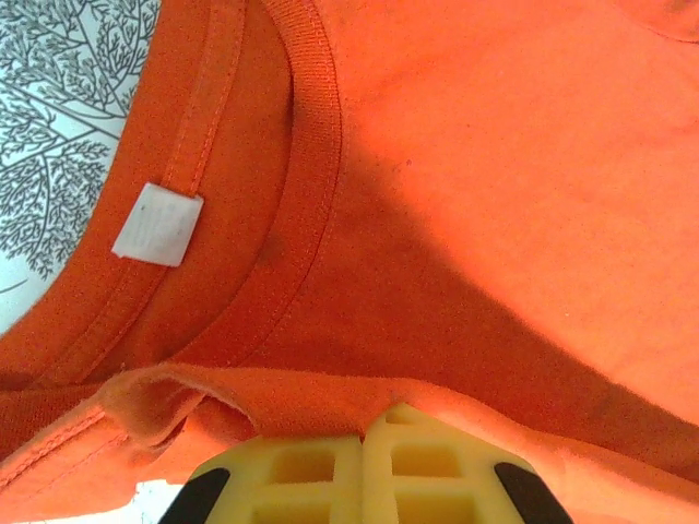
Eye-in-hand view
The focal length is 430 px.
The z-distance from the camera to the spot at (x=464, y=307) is twenty-one centimetres.
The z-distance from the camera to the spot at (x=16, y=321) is fourteen centimetres.
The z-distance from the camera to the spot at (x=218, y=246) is sixteen centimetres.
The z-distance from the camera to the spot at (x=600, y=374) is twenty-seven centimetres.
